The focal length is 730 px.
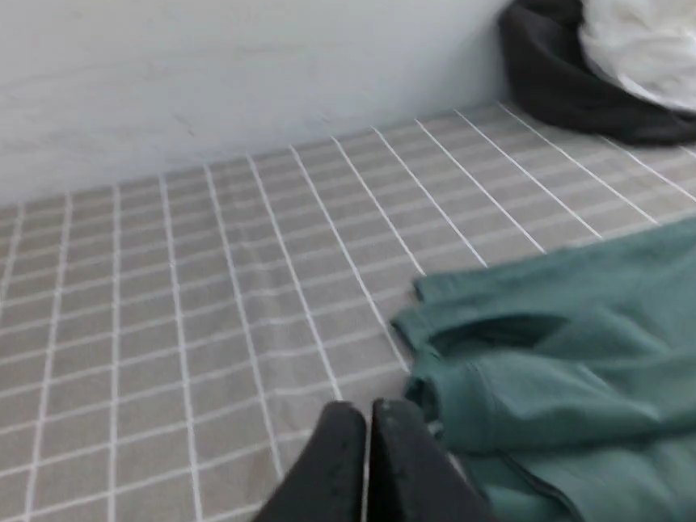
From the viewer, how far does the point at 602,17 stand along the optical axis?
27.70 inches

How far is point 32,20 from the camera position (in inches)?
26.44

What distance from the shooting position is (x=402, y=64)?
795 millimetres

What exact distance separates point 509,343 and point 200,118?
44.8 cm

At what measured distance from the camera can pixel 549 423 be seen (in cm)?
36.8

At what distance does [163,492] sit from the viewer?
407mm

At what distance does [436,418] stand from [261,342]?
0.155 m

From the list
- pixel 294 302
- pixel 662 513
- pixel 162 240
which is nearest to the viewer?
pixel 662 513

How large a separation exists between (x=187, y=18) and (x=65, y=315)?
12.43 inches

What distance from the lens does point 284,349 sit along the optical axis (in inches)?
19.68

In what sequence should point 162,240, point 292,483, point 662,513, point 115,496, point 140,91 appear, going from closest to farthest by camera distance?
1. point 292,483
2. point 662,513
3. point 115,496
4. point 162,240
5. point 140,91

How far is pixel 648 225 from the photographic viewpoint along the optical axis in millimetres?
569

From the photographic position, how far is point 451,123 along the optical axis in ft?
2.589

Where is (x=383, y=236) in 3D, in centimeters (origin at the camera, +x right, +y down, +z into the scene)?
(3.0, -2.1, 60.9)

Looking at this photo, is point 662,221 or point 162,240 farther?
point 162,240

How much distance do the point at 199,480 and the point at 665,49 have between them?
21.96 inches

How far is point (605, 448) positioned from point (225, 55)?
1.778ft

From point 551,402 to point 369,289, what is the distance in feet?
0.656

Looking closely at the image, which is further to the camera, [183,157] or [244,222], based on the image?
[183,157]

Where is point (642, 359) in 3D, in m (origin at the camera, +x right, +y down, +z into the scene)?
(0.168, 0.057, 0.417)

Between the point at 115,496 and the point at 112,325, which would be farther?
the point at 112,325

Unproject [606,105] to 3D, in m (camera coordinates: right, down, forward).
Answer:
(0.249, -0.150, 0.706)

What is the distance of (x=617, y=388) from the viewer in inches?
15.82
